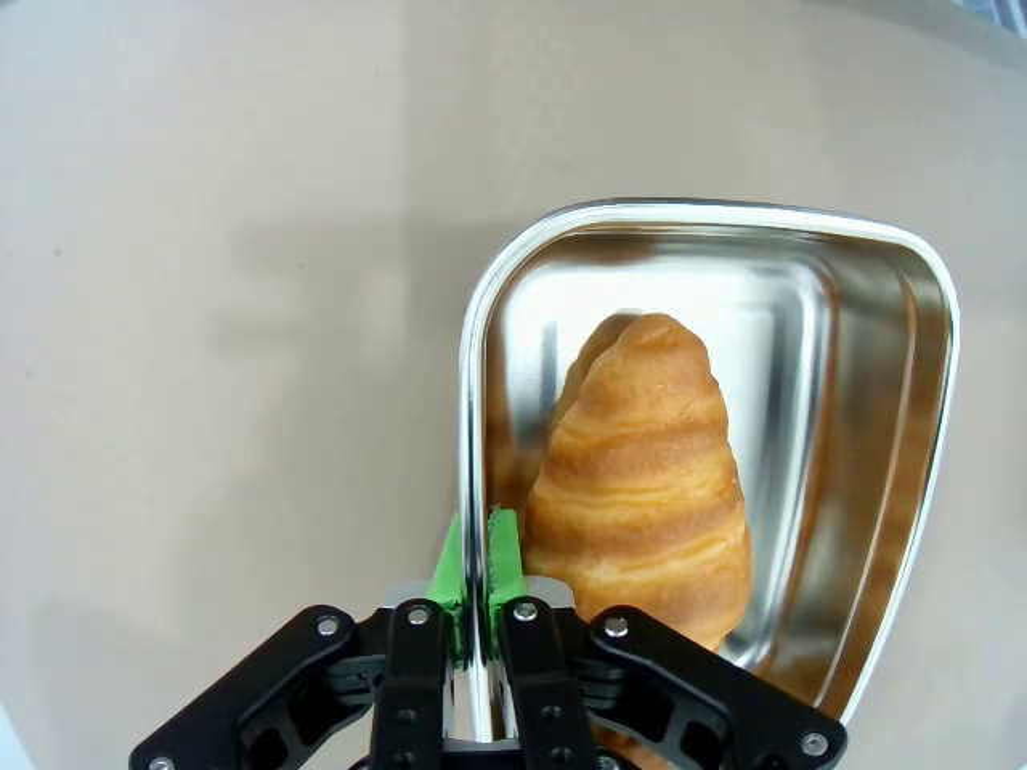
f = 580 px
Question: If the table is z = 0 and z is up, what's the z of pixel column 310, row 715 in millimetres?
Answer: 123mm.

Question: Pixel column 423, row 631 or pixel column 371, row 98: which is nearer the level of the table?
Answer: Pixel column 371, row 98.

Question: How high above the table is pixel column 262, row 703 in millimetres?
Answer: 134mm.

